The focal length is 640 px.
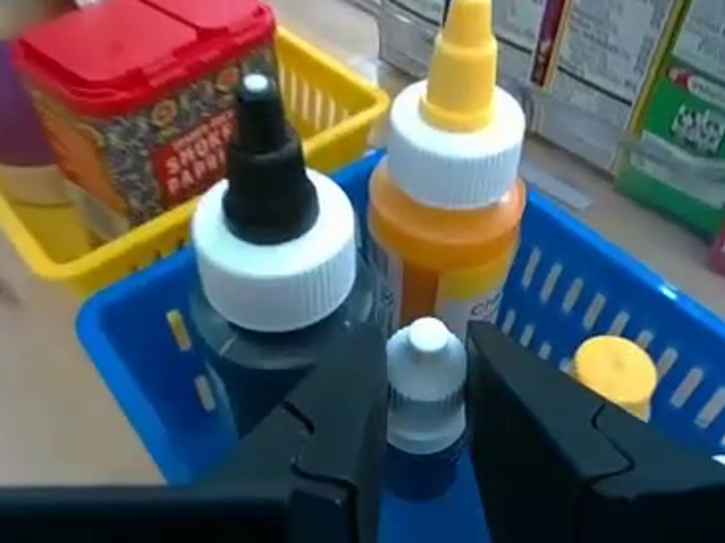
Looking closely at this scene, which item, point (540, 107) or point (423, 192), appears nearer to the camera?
point (423, 192)

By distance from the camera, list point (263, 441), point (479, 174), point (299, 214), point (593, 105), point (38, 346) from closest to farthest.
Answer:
1. point (263, 441)
2. point (299, 214)
3. point (479, 174)
4. point (38, 346)
5. point (593, 105)

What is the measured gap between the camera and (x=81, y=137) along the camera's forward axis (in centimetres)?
16.8

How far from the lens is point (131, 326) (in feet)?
0.485

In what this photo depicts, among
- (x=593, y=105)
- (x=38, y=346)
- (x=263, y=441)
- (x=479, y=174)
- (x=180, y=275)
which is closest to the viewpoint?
(x=263, y=441)

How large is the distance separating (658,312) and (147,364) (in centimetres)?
12.1

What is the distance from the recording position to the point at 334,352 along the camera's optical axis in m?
0.094

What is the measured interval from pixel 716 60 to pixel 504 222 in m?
0.119

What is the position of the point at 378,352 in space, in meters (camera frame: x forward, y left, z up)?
(0.093, -0.002, -0.012)

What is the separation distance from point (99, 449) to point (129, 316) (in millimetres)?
57

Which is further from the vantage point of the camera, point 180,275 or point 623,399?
point 180,275

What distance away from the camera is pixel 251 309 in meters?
0.102

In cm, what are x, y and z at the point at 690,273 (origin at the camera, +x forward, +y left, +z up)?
(22.7, -11.8, -0.1)

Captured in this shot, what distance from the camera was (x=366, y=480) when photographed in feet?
0.246

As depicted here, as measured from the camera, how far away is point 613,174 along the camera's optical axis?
0.825 ft

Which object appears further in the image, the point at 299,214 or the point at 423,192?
the point at 423,192

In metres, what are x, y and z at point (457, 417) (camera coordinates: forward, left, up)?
(0.105, -0.016, -0.024)

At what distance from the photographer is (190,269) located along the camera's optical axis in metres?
0.153

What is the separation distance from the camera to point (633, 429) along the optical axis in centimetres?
6.7

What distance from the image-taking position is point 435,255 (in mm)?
132

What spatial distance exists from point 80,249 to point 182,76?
0.300ft

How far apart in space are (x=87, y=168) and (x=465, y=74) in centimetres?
11.6

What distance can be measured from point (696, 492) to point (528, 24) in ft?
0.761
